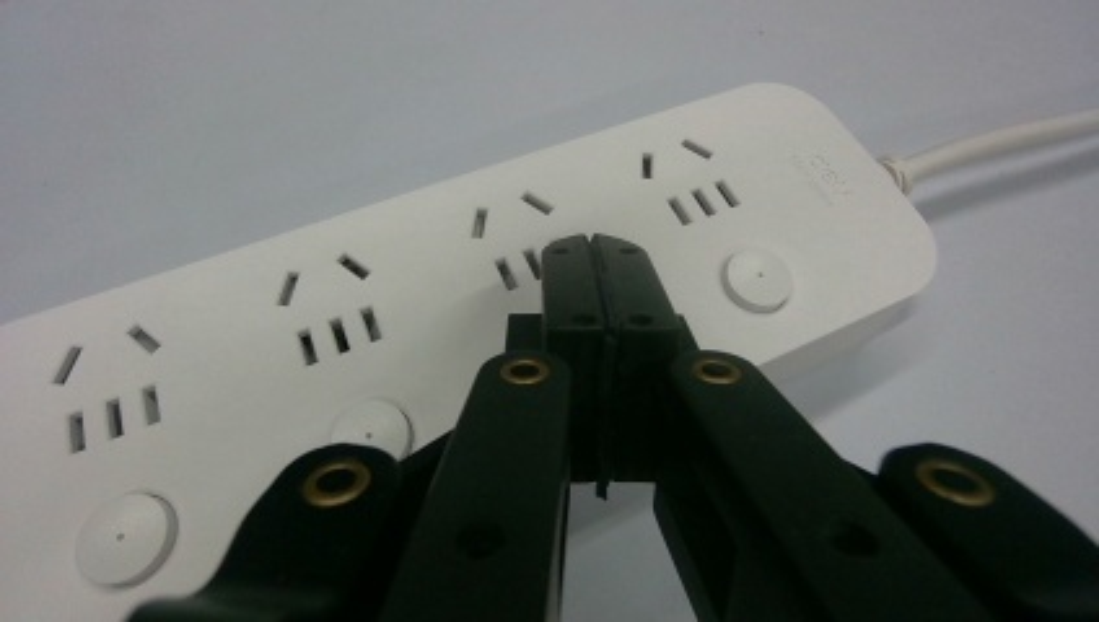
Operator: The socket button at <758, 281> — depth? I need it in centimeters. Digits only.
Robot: 12.2
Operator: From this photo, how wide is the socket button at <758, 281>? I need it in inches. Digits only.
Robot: 0.6
